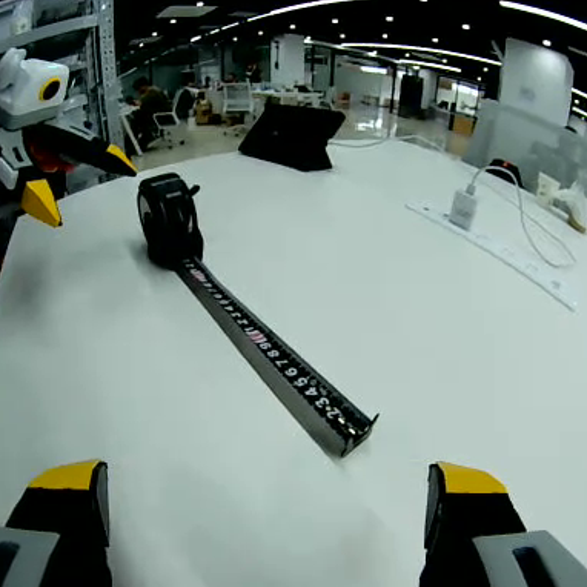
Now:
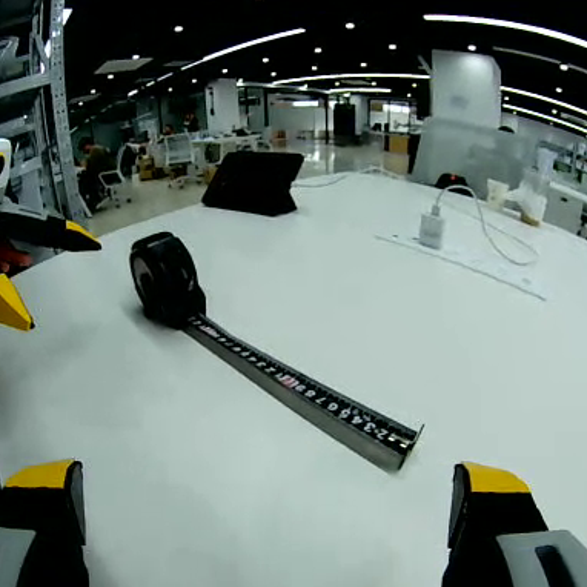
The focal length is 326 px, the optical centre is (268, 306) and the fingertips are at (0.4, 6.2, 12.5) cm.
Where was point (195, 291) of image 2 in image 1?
[195, 234]
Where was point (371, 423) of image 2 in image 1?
[325, 398]
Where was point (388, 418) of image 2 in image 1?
[344, 397]
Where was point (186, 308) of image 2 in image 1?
[182, 249]
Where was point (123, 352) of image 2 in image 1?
[119, 285]
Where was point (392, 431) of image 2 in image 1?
[345, 412]
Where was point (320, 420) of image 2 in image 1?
[276, 384]
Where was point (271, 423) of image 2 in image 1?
[232, 380]
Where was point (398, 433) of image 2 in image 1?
[351, 416]
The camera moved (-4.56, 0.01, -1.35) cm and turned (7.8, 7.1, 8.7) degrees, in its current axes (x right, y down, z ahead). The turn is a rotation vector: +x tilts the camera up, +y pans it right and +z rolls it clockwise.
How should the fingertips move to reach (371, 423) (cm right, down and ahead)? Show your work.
In image 1: (325, 398)
Lens distortion: too large to triangulate
Estimated depth ~ 19.5 cm
Right of the camera ~ 6.7 cm
Down from the camera ~ 7.6 cm
From the fingertips = (right, down, depth) - fingertips = (6.7, 7.6, 19.5) - (0.4, 6.2, 12.5) = (6.3, 1.4, 7.0) cm
Between the fingers? no
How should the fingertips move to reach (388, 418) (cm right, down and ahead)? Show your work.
In image 1: (344, 397)
Lens distortion: too large to triangulate
Estimated depth ~ 19.6 cm
Right of the camera ~ 7.9 cm
Down from the camera ~ 7.4 cm
From the fingertips = (right, down, depth) - fingertips = (7.9, 7.4, 19.6) - (0.4, 6.2, 12.5) = (7.5, 1.2, 7.1) cm
Between the fingers? no
